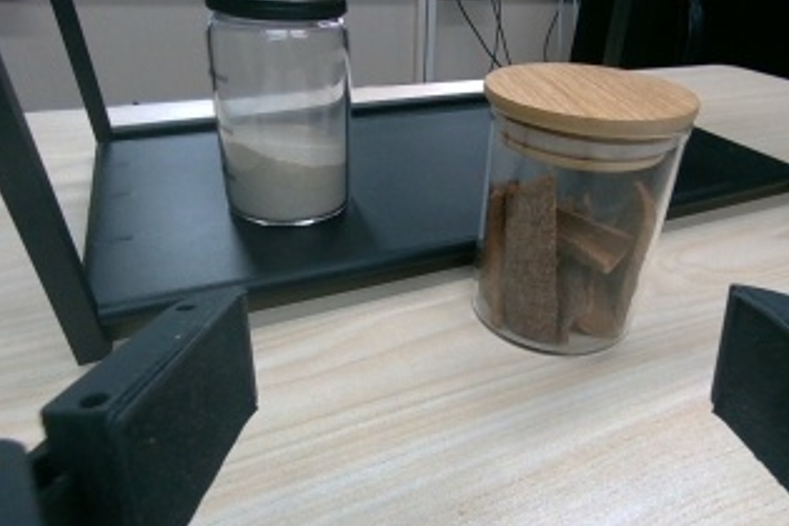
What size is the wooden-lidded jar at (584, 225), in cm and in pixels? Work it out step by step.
Real size ≈ 10.2 cm
Edges: (577, 351), (594, 65)
Size in pixels = √((594 − 577)² + (351 − 65)²) = 287 px
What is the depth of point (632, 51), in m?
1.44
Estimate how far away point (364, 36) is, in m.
1.58
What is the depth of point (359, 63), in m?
1.61
